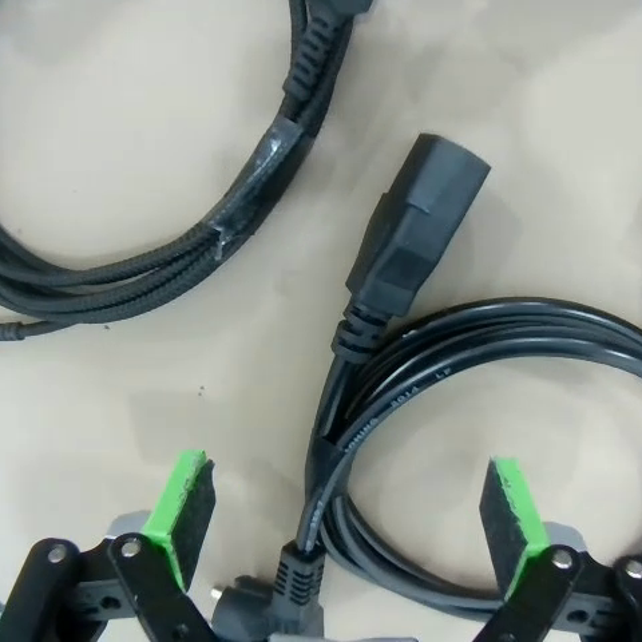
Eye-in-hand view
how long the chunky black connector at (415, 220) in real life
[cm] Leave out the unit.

4.6

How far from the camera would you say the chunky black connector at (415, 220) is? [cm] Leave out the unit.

11.1

